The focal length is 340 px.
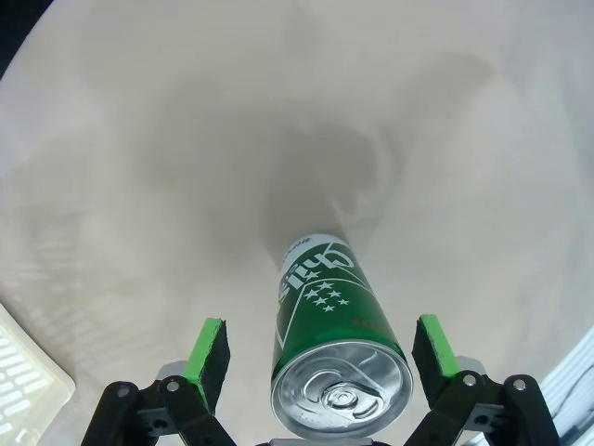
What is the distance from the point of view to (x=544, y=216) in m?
0.228

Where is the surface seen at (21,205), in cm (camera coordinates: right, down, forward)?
(-23.5, -2.0, 22.1)

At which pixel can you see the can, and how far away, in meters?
(329,353), 0.102 meters

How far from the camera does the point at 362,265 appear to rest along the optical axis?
23.6 cm

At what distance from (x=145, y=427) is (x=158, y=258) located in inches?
6.39

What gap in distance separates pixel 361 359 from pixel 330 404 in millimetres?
21

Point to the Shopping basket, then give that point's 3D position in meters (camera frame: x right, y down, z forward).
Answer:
(22, 371), at (-0.259, 0.135, 0.223)

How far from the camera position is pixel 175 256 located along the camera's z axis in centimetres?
23.3

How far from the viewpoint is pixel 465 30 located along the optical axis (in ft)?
0.628

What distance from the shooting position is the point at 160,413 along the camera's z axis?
0.085 meters

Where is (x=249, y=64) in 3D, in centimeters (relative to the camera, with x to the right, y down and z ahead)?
(-3.0, -10.7, 20.0)

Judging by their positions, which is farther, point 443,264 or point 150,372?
point 150,372

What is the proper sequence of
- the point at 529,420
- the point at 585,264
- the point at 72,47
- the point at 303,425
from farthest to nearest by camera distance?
1. the point at 585,264
2. the point at 72,47
3. the point at 303,425
4. the point at 529,420

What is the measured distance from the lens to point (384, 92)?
205mm

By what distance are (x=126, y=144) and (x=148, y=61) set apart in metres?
0.060

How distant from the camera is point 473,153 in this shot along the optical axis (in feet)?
0.705

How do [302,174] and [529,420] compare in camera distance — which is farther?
[302,174]

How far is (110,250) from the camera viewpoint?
23.2cm

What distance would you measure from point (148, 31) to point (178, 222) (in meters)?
0.140
